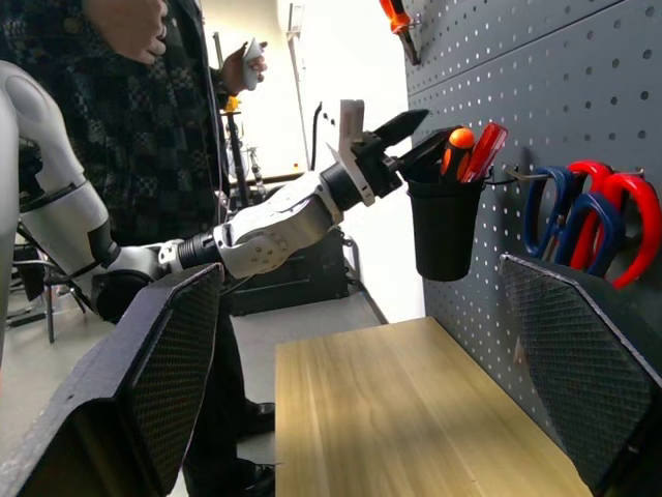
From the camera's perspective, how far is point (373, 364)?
0.619 m

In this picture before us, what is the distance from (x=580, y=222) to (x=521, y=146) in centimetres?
15.0

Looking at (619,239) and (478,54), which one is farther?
(478,54)

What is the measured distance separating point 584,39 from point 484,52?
0.148 meters

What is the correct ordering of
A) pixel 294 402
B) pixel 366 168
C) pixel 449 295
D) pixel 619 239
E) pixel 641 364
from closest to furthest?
pixel 641 364, pixel 619 239, pixel 366 168, pixel 294 402, pixel 449 295

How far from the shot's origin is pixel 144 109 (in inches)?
31.41

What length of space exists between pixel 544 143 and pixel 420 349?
38.4cm

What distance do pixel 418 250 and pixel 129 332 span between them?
1.376 feet

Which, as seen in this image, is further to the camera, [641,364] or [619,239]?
[619,239]

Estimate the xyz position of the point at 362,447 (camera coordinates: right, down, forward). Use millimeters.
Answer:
(41, 217, 445)

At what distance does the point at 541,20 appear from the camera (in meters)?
0.342

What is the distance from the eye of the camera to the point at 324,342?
724 millimetres

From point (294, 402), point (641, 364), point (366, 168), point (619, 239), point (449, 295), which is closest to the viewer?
point (641, 364)

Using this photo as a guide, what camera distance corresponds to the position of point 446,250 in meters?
0.433

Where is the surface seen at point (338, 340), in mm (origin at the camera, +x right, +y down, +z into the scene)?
(24, 161, 725)

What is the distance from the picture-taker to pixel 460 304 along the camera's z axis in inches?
25.03

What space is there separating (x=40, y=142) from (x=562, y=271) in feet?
1.277

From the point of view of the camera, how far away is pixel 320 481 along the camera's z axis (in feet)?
1.318

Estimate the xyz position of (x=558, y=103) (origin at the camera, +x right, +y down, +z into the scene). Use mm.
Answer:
(196, -123, 341)

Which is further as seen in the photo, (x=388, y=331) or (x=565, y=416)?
(x=388, y=331)

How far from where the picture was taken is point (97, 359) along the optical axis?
0.210 ft

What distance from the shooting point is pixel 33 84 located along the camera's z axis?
0.329 meters
